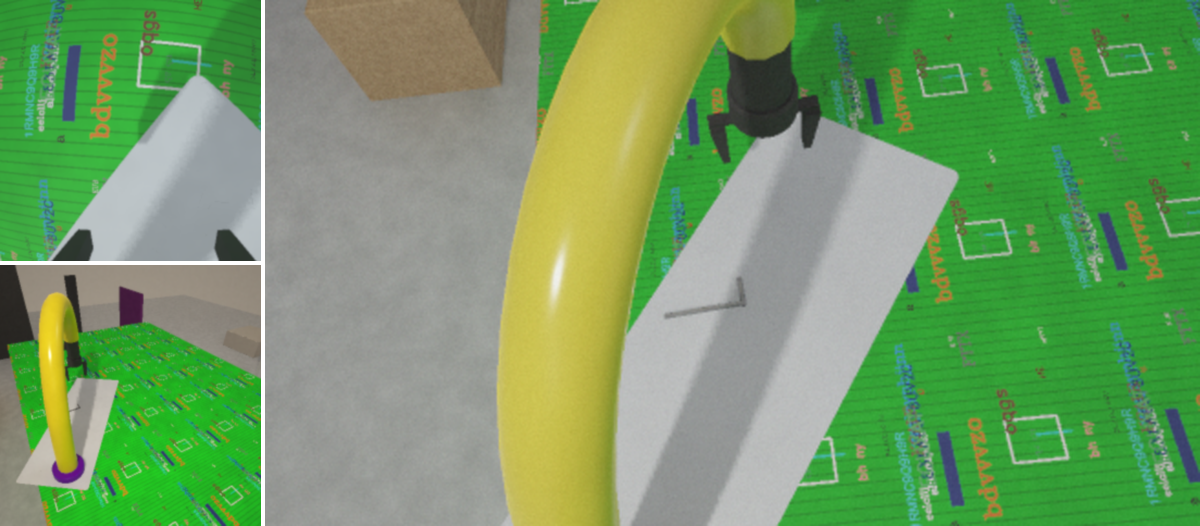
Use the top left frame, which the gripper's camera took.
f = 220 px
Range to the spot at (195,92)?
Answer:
6.3 inches.
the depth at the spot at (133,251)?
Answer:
6.8 inches.
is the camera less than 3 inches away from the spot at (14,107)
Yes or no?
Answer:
No.
